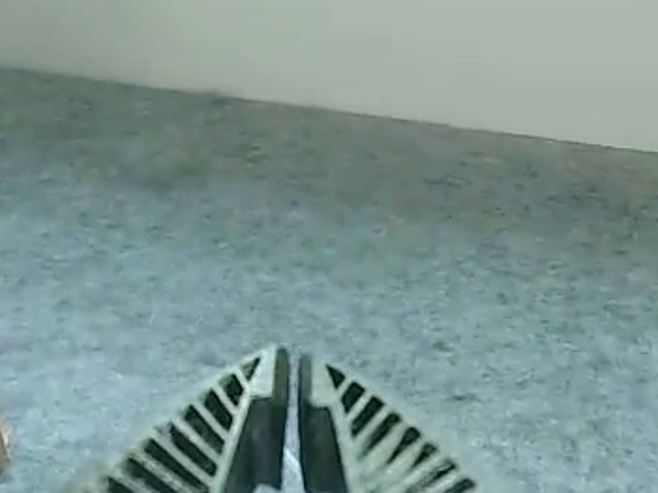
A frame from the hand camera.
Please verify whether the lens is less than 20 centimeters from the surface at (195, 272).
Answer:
no
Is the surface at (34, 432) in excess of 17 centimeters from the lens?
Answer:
yes
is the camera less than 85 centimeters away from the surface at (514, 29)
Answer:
yes
